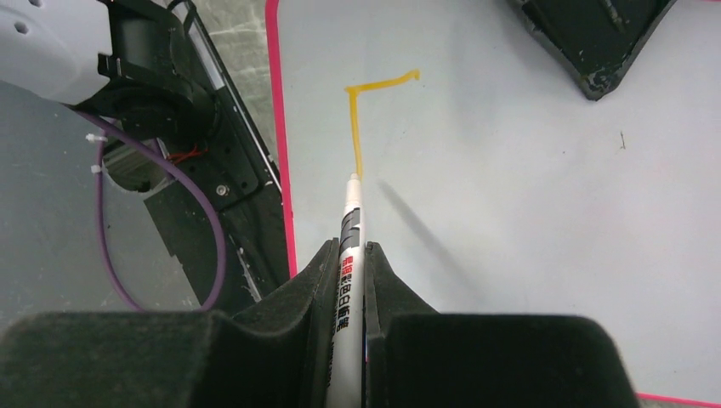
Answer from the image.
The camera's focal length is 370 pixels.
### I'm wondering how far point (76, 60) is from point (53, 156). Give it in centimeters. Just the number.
23.6

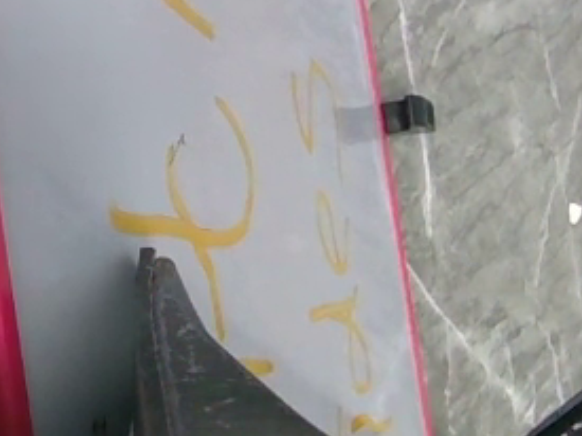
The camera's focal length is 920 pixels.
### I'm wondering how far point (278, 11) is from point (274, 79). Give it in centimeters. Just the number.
2.3

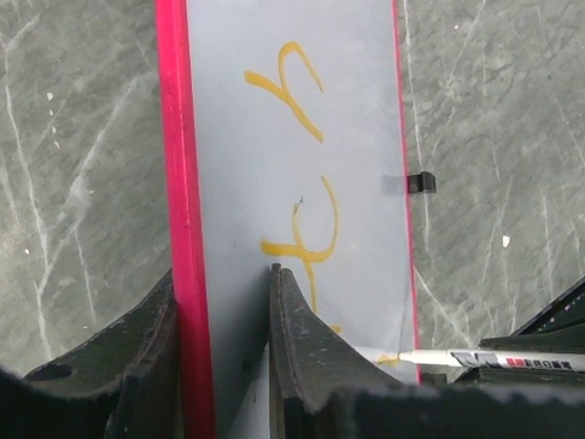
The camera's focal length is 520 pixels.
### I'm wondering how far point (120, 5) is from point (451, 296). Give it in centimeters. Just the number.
32.5

